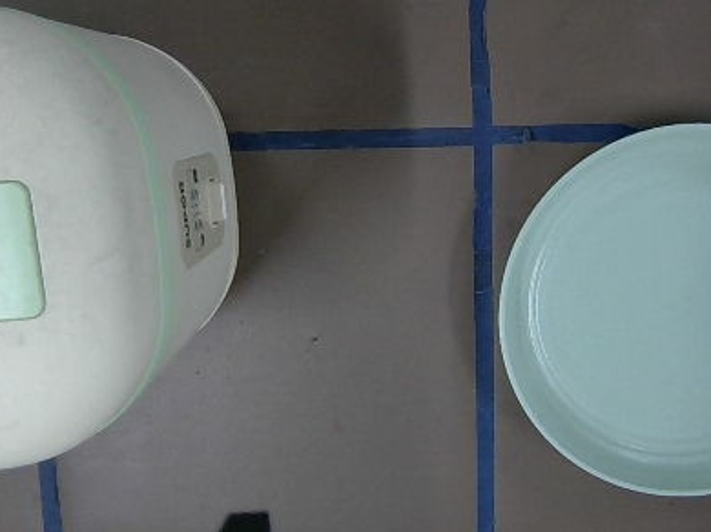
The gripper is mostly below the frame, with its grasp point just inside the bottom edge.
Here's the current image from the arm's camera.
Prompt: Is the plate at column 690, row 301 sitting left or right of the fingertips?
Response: Right.

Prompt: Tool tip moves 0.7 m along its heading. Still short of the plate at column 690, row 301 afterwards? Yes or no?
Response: No.

